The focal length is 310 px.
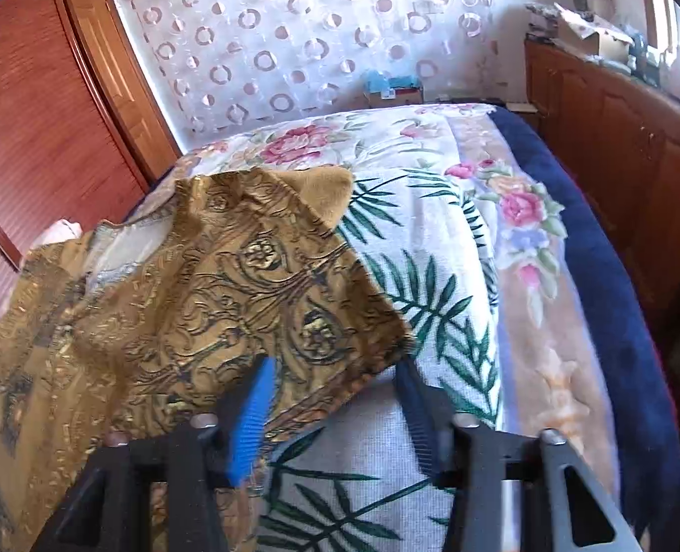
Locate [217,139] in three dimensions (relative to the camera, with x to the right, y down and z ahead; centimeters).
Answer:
(-86.1, -97.8, 191.3)

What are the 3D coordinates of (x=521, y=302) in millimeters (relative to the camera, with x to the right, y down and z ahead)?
(281, 38, 416)

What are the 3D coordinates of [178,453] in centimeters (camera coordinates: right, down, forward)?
(-4.0, 4.4, 5.9)

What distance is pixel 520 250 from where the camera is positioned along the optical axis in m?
0.486

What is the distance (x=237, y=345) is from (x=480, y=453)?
11.2 centimetres

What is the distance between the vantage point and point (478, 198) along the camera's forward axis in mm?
616

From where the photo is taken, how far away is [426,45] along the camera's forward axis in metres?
1.313

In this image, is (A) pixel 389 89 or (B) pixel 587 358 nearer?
(B) pixel 587 358

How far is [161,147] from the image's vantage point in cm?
177.8

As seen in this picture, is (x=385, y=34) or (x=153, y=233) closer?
(x=153, y=233)

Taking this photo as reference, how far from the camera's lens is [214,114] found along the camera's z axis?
1.762 metres

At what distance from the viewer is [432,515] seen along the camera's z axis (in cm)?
8.3

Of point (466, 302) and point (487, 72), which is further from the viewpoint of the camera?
point (487, 72)

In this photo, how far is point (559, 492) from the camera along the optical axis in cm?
4.4

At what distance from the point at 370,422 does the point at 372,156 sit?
86.5 cm

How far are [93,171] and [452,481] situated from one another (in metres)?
1.367

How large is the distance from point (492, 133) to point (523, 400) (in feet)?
2.798

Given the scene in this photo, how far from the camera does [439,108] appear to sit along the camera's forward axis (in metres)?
1.046

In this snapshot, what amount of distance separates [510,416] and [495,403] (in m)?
0.270

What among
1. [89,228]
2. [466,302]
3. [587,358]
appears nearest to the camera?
[466,302]

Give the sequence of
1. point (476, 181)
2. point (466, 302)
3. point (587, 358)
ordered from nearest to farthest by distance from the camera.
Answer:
1. point (466, 302)
2. point (587, 358)
3. point (476, 181)

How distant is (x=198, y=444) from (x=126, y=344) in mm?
145

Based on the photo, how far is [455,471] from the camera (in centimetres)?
6.0
